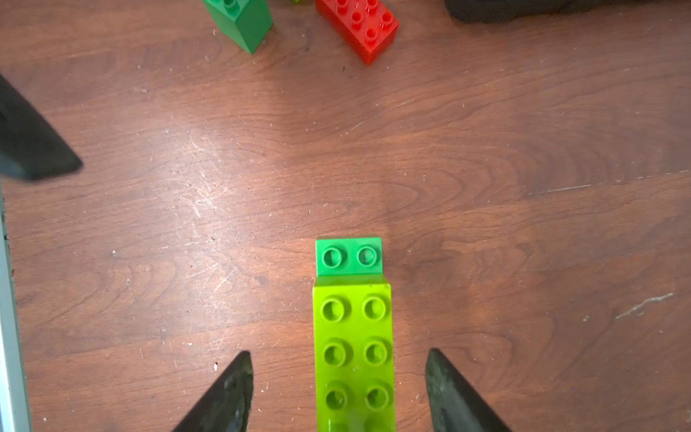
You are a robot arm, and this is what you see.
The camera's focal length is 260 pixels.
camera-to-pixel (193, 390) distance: 21.8 centimetres
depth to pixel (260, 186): 21.7 centimetres
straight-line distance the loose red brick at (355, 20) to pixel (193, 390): 30.8 centimetres
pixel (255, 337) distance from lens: 21.9 centimetres
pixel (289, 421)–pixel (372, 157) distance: 21.7 centimetres
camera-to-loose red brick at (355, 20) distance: 20.4 centimetres
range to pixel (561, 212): 22.6 centimetres
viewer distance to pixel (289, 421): 22.1 centimetres
